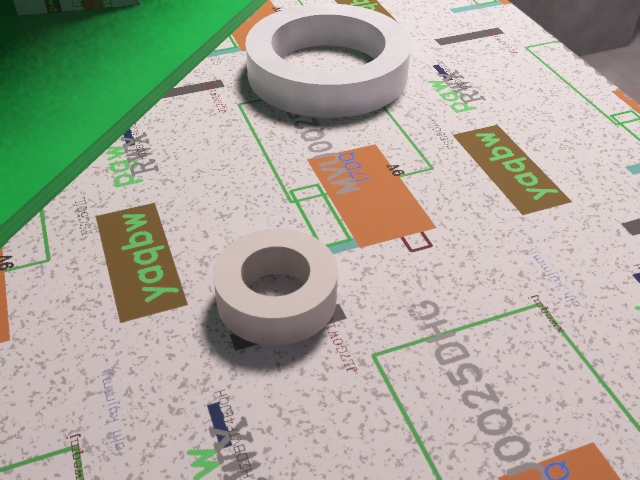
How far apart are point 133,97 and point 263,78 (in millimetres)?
82

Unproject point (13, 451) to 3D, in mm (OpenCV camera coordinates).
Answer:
(-121, 83, 284)

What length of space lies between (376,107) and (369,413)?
226mm

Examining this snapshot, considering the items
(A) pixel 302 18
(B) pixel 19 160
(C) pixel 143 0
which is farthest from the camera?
(C) pixel 143 0

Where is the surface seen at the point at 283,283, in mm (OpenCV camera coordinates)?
(-18, 21, 351)

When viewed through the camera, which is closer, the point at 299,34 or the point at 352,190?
the point at 352,190

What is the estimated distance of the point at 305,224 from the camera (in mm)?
382

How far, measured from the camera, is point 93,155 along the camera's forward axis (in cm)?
41.9

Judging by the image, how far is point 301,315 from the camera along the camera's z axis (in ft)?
1.027

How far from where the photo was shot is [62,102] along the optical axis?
44.5cm

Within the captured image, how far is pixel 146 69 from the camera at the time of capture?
47.4 centimetres

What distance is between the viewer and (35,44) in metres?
0.498

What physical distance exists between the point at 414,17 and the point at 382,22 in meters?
0.068

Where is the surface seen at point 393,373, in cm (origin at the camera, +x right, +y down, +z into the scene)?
(3.2, 5.8, 31.2)

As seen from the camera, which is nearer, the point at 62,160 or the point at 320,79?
the point at 62,160

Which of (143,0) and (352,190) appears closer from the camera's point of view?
(352,190)

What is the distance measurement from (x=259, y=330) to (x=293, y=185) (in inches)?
4.48

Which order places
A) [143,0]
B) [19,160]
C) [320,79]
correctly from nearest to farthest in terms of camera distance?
1. [19,160]
2. [320,79]
3. [143,0]

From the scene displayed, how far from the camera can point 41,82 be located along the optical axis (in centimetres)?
46.2

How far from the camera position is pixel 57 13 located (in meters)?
0.532

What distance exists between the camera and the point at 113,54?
0.488 metres

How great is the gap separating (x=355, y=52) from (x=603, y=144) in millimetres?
183

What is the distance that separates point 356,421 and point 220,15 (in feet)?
1.140
